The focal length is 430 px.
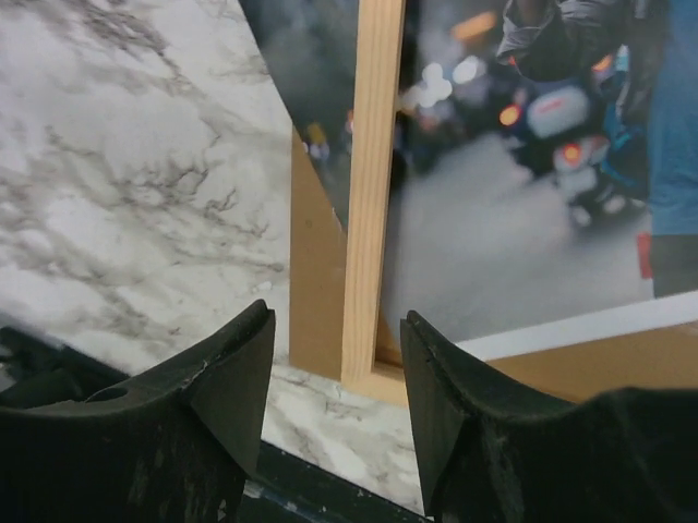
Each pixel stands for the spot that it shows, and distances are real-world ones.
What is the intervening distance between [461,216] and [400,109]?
65mm

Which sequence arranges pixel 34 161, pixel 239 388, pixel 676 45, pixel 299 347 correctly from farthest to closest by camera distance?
pixel 34 161, pixel 299 347, pixel 676 45, pixel 239 388

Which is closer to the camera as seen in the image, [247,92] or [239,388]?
[239,388]

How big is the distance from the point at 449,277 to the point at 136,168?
0.771 ft

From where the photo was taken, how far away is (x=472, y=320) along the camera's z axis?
0.253 meters

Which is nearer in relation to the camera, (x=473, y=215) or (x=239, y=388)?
(x=239, y=388)

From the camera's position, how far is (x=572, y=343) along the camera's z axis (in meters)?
0.237

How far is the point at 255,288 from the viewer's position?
31.0 cm

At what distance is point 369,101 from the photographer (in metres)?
0.206

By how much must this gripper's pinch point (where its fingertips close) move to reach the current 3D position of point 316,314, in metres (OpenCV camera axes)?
(-0.019, 0.015, 0.144)

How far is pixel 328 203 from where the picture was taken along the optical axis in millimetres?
258

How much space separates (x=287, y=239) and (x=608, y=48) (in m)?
0.199

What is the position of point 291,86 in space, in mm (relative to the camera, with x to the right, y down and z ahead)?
(-34, -100, 240)

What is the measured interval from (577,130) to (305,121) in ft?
0.462

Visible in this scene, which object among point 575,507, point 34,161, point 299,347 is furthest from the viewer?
point 34,161

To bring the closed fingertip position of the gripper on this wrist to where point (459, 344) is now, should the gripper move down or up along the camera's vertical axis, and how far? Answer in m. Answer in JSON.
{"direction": "down", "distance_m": 0.030}

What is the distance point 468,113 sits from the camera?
0.212 meters

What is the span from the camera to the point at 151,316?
1.196 feet

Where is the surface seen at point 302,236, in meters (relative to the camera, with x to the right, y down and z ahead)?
(-0.032, -0.018, 0.275)

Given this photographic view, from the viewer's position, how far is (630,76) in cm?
18.2

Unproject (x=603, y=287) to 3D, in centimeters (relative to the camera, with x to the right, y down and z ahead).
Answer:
(13.0, 1.2, 22.0)

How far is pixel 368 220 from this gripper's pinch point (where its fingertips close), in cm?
9.3

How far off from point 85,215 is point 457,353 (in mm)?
352

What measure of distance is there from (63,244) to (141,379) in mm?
359

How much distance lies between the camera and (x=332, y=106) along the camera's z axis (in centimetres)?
23.5

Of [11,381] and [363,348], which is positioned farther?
[11,381]

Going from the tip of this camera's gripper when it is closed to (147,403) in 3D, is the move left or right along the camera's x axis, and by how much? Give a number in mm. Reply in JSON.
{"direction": "left", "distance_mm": 28}
